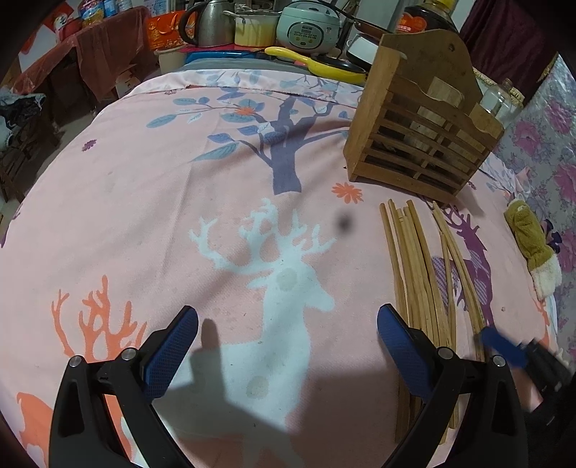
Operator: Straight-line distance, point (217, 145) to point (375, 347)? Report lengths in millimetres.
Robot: Roughly 222 millimetres in a straight line.
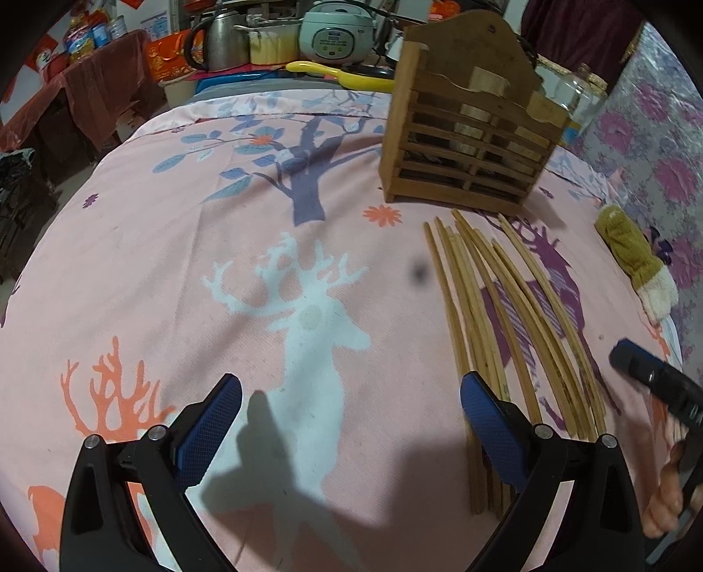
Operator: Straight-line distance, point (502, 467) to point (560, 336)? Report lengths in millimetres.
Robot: Roughly 160 millimetres in a straight line.
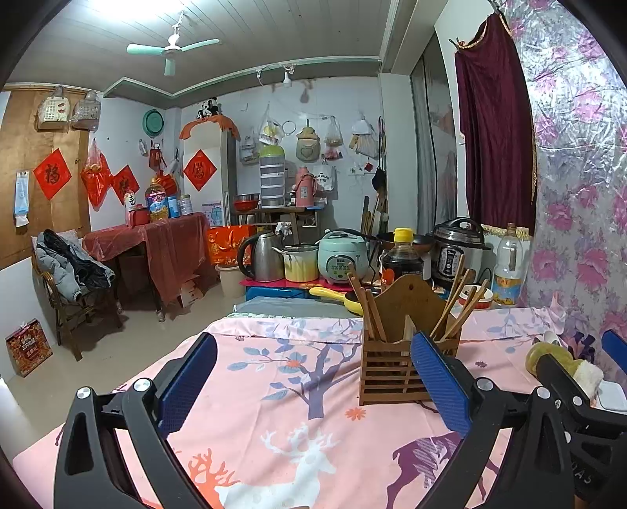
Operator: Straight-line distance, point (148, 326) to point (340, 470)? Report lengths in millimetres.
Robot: Roughly 1879 millimetres in a straight line.
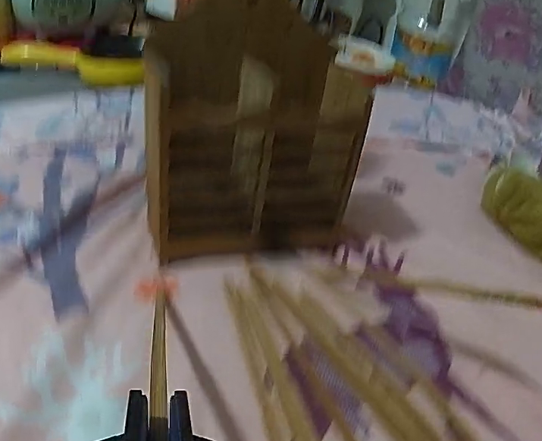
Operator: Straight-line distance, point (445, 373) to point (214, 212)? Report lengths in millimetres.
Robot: Roughly 192 millimetres in a straight line.
